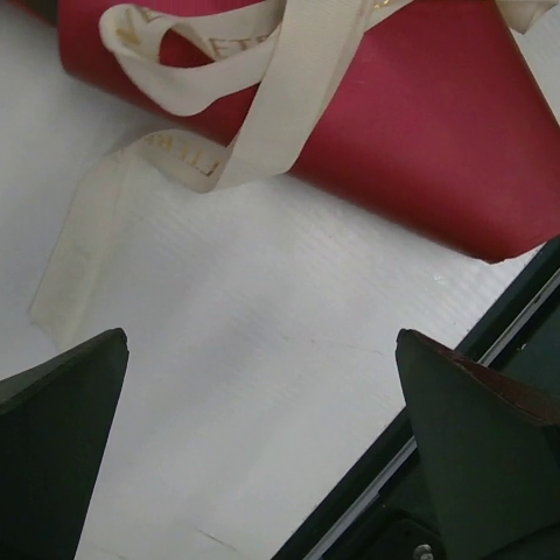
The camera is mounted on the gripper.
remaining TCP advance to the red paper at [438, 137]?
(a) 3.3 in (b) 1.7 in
(a) 3.3 in
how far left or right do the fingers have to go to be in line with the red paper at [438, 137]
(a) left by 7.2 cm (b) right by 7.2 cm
(b) right by 7.2 cm
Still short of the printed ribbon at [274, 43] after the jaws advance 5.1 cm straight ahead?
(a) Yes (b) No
(a) Yes
